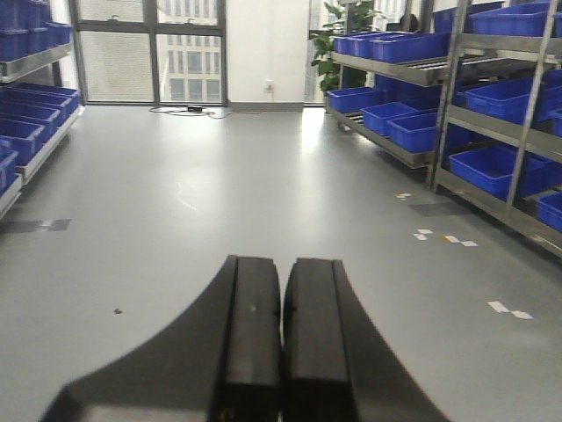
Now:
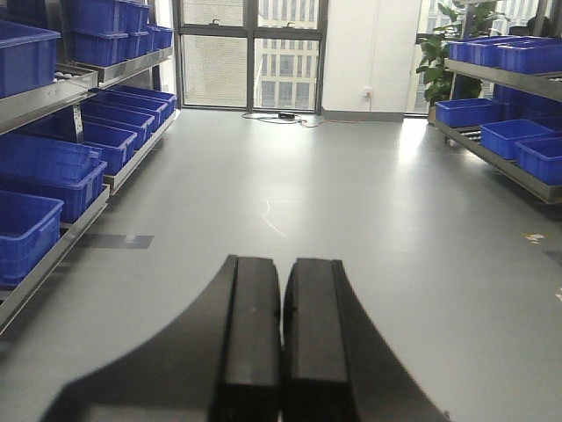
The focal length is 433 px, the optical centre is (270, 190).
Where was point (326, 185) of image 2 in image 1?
[233, 167]
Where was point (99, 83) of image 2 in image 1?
[3, 76]
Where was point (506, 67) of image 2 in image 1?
[377, 58]
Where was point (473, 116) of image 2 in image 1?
[359, 102]
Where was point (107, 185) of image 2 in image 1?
[19, 175]
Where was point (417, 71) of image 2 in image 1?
[312, 64]
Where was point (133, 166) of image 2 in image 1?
[41, 159]
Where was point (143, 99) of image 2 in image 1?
[45, 95]
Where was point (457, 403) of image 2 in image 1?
hidden
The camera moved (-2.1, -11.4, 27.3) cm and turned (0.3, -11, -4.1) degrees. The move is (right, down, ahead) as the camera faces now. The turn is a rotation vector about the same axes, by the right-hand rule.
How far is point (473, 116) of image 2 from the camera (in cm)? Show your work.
Same point in image 1: (359, 102)
Lens distortion: small
Corrected for the turn = (359, 102) rotated by (-0.3, 11, 4.1) degrees = (457, 109)
Disparity in x = 457 - 473 = -16 px
Pixels from centre = 457 - 270 = 187 px
Depth = (focal length × move right - pixels from centre × move ahead) / disparity = (433 × (-2.1) - 187 × 27.3) / (-16) = (-909.3 - 5105.1) / (-16) = -6014.4 / (-16) = 375.9 cm
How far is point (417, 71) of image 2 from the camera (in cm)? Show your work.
Same point in image 1: (312, 64)
Lens distortion: small
Corrected for the turn = (312, 64) rotated by (-0.3, 11, 4.1) degrees = (408, 68)
Disparity in x = 408 - 417 = -9 px, too small to triangulate
Estimated depth ≈ 486.6 cm
